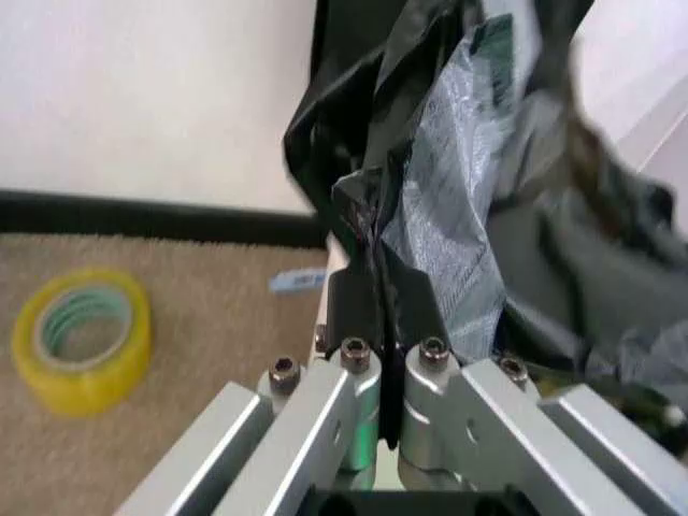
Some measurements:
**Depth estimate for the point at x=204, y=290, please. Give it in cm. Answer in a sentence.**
Measured from the camera, the point at x=204, y=290 is 47.8 cm away.

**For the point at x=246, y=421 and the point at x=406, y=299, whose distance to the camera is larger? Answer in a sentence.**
Of the pair the point at x=246, y=421 and the point at x=406, y=299, the one farther out is the point at x=406, y=299.

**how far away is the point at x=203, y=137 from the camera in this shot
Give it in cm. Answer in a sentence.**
Along the camera's viewing axis, the point at x=203, y=137 is 43.0 cm out.

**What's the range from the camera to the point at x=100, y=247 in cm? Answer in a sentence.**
From the look of it, the point at x=100, y=247 is 46.3 cm from the camera.

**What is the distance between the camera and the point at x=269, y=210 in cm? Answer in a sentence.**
The camera is separated from the point at x=269, y=210 by 51.8 cm.

